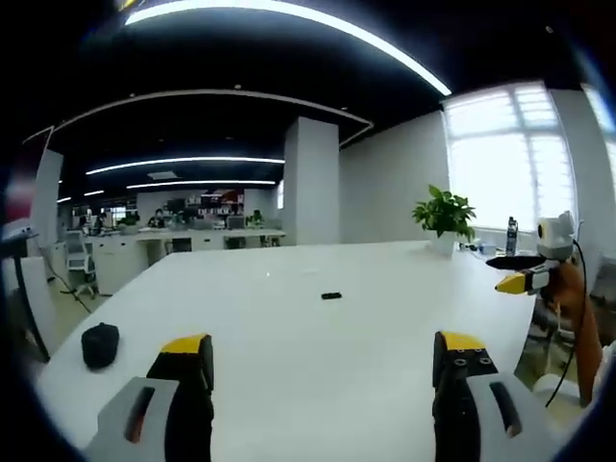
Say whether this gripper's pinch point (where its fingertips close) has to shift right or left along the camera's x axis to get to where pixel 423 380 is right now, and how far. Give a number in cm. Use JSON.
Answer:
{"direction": "right", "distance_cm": 11.3}

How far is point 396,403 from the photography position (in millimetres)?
131

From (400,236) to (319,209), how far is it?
1299mm

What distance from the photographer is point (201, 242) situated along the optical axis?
2071mm

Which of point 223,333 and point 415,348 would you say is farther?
point 223,333

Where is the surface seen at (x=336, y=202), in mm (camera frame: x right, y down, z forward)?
(303, -636, 3174)

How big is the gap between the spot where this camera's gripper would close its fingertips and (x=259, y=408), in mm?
106

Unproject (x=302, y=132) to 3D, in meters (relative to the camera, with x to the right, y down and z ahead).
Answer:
(-0.221, -1.693, 2.803)

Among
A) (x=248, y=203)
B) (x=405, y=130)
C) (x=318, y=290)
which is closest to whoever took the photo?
(x=318, y=290)

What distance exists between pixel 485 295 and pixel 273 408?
0.49 metres

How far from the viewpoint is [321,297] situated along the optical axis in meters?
0.42

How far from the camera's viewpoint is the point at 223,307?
345mm

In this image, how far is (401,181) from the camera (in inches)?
109.97

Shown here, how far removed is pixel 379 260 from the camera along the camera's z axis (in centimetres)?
79.2

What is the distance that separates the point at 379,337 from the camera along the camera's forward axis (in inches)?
10.24

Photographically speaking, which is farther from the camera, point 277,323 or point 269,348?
point 277,323

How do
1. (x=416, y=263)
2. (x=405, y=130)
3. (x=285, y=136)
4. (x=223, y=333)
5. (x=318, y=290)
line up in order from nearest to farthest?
1. (x=223, y=333)
2. (x=318, y=290)
3. (x=416, y=263)
4. (x=405, y=130)
5. (x=285, y=136)

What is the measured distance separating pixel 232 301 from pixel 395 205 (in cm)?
298.7

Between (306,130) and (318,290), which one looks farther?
(306,130)

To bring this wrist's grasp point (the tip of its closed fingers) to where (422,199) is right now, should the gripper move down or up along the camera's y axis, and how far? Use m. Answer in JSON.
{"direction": "up", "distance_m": 0.645}

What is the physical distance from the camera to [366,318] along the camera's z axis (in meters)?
0.32

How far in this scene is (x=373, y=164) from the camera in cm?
329.2

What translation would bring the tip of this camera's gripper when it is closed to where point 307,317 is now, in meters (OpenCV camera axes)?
(-0.014, 0.075, 0.208)

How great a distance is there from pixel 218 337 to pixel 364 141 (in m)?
3.95

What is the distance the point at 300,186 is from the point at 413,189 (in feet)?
5.36

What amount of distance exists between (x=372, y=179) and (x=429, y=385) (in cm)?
355.6

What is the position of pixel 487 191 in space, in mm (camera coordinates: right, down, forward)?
(1964, -600, 1692)
